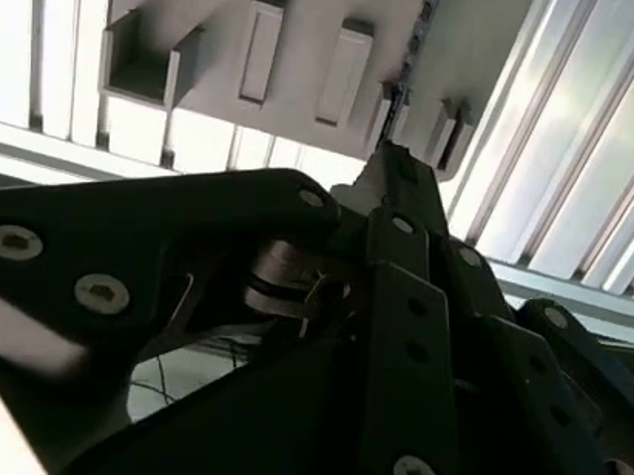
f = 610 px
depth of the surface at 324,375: 0.085 m
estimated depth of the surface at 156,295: 0.082 m
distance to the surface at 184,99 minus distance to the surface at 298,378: 0.269 m
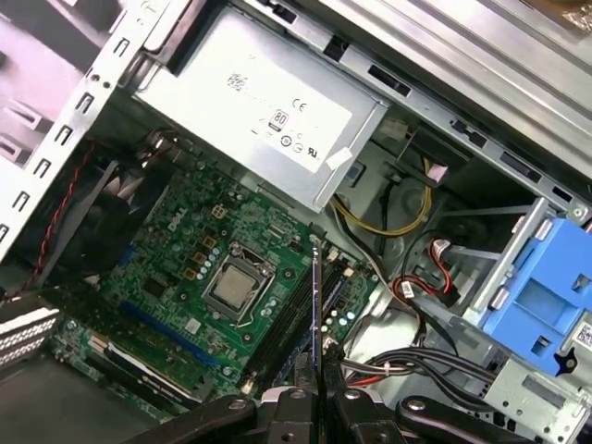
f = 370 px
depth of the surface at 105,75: 0.206 m
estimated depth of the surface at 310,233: 0.363 m
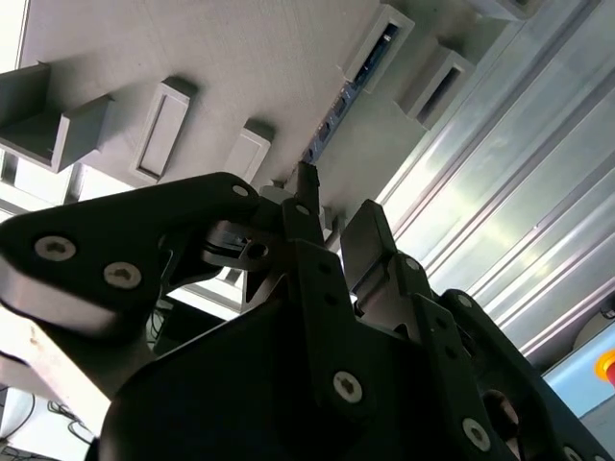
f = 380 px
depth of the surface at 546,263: 0.265 m
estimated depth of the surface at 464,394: 0.077 m
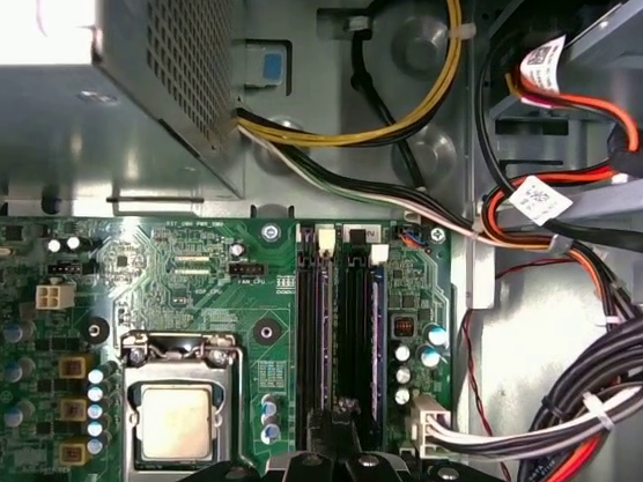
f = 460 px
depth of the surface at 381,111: 0.210 m
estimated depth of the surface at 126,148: 0.107 m
